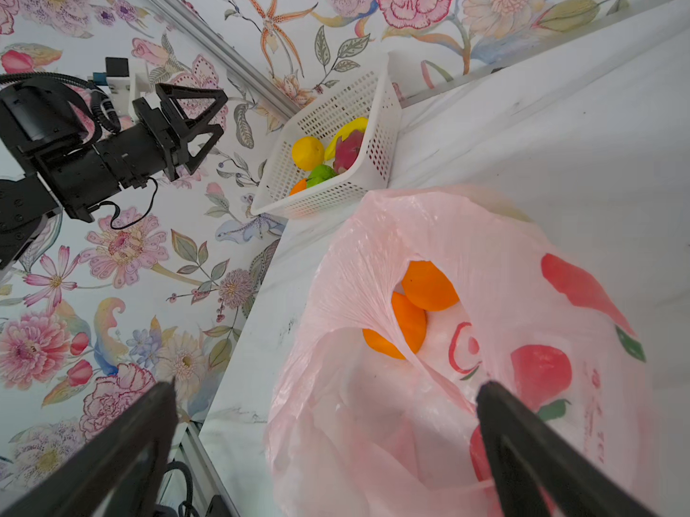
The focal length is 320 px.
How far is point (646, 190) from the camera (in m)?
0.286
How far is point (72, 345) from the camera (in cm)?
60.1
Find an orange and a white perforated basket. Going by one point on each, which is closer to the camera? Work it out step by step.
Orange: at (424, 291), depth: about 35.6 cm
White perforated basket: at (361, 96), depth: about 65.0 cm
Depths: 35.6 < 65.0
Closer: orange
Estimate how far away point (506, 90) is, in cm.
45.6
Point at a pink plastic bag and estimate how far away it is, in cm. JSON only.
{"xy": [405, 401], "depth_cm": 36.0}
